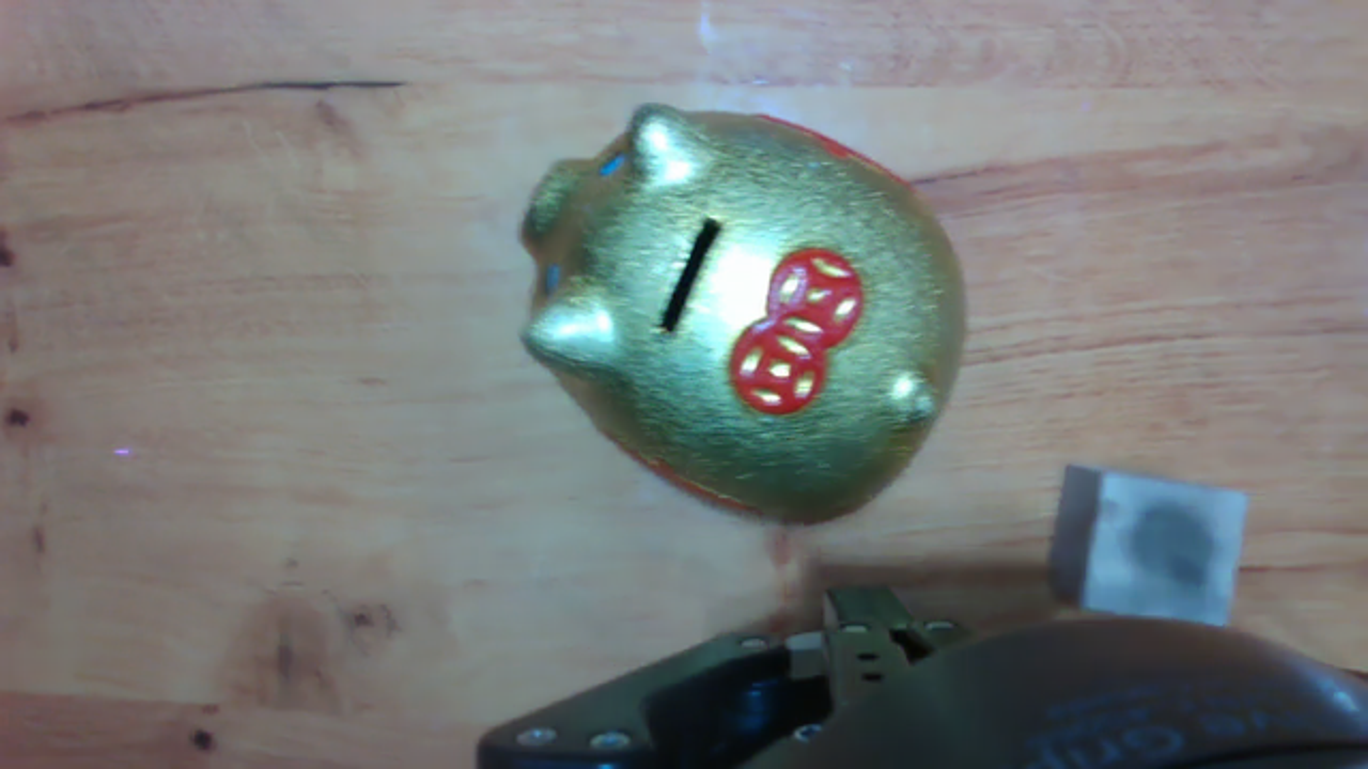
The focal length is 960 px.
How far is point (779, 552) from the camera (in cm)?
40.7
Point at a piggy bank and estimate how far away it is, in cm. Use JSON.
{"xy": [742, 330], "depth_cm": 28.3}
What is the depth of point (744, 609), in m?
0.408
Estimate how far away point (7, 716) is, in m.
0.435
